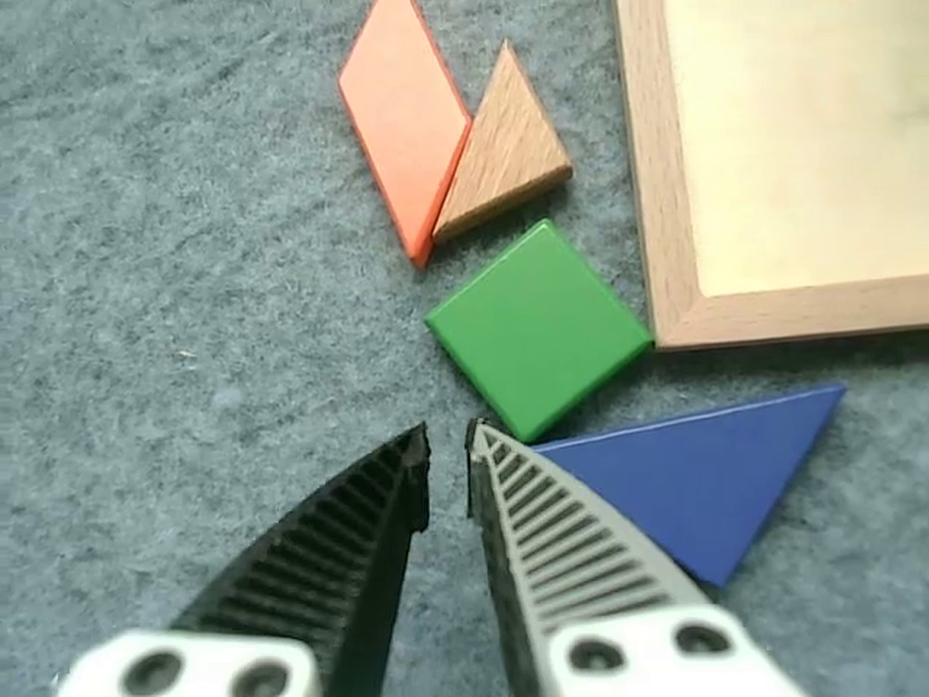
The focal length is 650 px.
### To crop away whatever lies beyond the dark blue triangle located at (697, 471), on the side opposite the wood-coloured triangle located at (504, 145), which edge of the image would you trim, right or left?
Right.

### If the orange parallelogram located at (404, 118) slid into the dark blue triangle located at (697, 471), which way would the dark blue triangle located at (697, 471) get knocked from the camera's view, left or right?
Right.

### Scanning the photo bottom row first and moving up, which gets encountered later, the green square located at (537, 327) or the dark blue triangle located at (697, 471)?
The green square.

